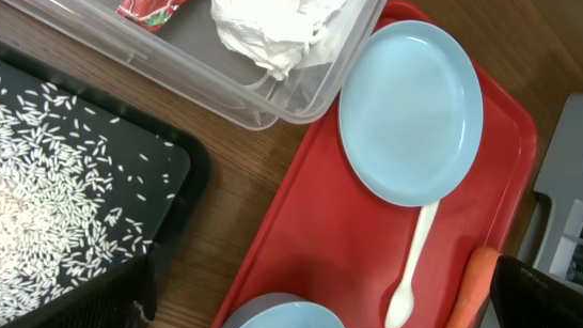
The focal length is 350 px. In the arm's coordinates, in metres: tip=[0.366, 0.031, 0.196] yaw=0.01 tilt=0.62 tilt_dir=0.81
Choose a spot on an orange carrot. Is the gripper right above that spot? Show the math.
Orange carrot: at (476, 282)
Where the gripper would land: (211, 185)
Error right in the picture ≈ 0.289 m
Error up in the picture ≈ -0.124 m
Picture right, in the arm's axes = (cos(yaw), sin(yaw)) = (cos(0.01), sin(0.01)) = (1.000, 0.010)
Picture up, in the arm's axes = (-sin(yaw), cos(yaw)) = (-0.010, 1.000)
Move = error right * picture right + error up * picture up = 0.289 * (1.000, 0.010) + (-0.124) * (-0.010, 1.000) = (0.290, -0.121) m
New position = tip + move = (0.366, 0.031) + (0.290, -0.121) = (0.656, -0.090) m
Distance to move = sqrt(0.290^2 + (-0.121)^2) = 0.314 m
Lined up (within 0.02 m)? 0.314 >= 0.02, so no
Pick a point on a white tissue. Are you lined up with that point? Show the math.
White tissue: at (272, 14)
Where the gripper would land: (211, 185)
Error right in the picture ≈ 0.033 m
Error up in the picture ≈ 0.125 m
Picture right, in the arm's axes = (cos(yaw), sin(yaw)) = (cos(0.01), sin(0.01)) = (1.000, 0.010)
Picture up, in the arm's axes = (-sin(yaw), cos(yaw)) = (-0.010, 1.000)
Move = error right * picture right + error up * picture up = 0.033 * (1.000, 0.010) + 0.125 * (-0.010, 1.000) = (0.032, 0.125) m
New position = tip + move = (0.366, 0.031) + (0.032, 0.125) = (0.398, 0.156) m
Distance to move = sqrt(0.032^2 + 0.125^2) = 0.129 m
Lined up (within 0.02 m)? 0.129 >= 0.02, so no
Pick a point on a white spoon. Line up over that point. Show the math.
White spoon: at (400, 309)
Where the gripper would land: (211, 185)
Error right in the picture ≈ 0.193 m
Error up in the picture ≈ -0.141 m
Picture right, in the arm's axes = (cos(yaw), sin(yaw)) = (cos(0.01), sin(0.01)) = (1.000, 0.010)
Picture up, in the arm's axes = (-sin(yaw), cos(yaw)) = (-0.010, 1.000)
Move = error right * picture right + error up * picture up = 0.193 * (1.000, 0.010) + (-0.141) * (-0.010, 1.000) = (0.194, -0.139) m
New position = tip + move = (0.366, 0.031) + (0.194, -0.139) = (0.560, -0.108) m
Distance to move = sqrt(0.194^2 + (-0.139)^2) = 0.239 m
Lined up to begin with (within 0.02 m)? 0.239 >= 0.02, so no
